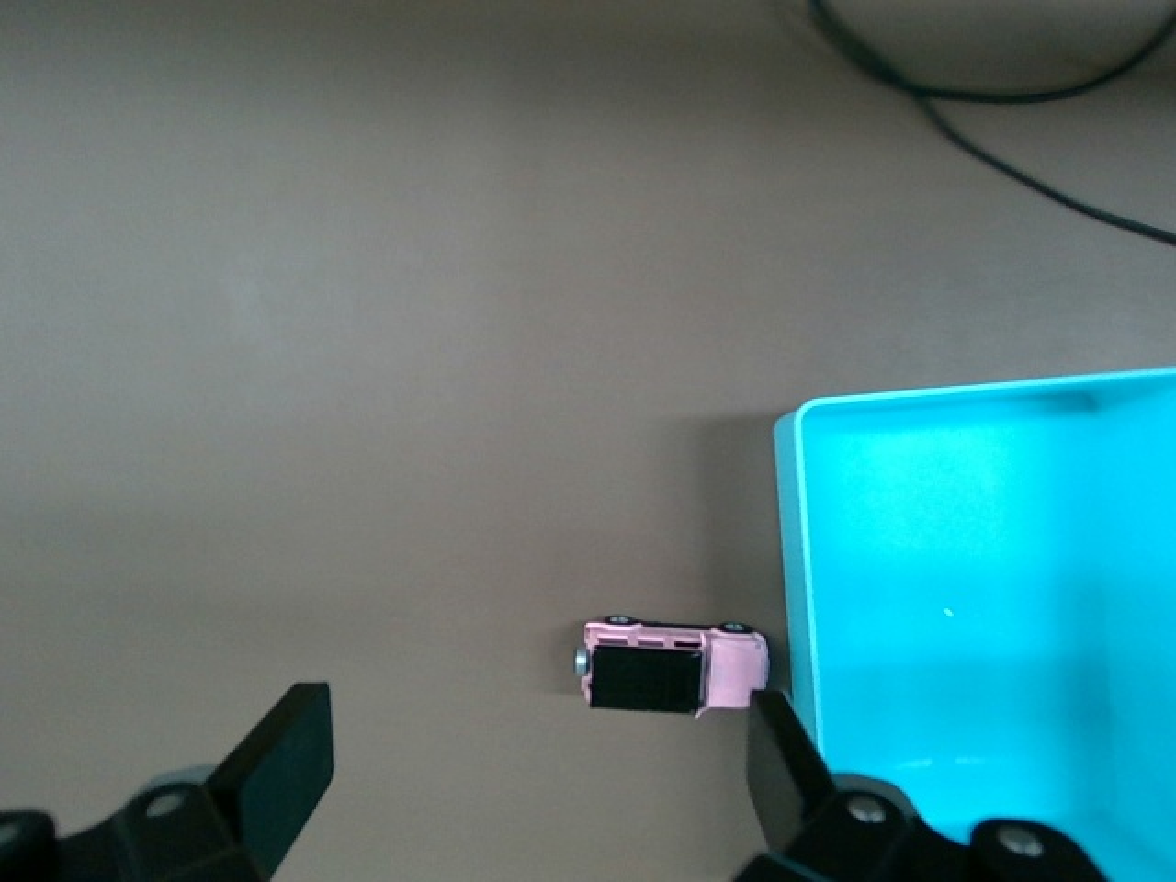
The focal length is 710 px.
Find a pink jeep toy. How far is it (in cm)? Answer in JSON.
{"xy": [634, 666], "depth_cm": 46.0}
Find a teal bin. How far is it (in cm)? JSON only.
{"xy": [982, 531], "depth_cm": 49.2}
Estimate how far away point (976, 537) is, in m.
0.492
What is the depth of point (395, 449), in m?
0.509
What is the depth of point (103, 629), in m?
0.521
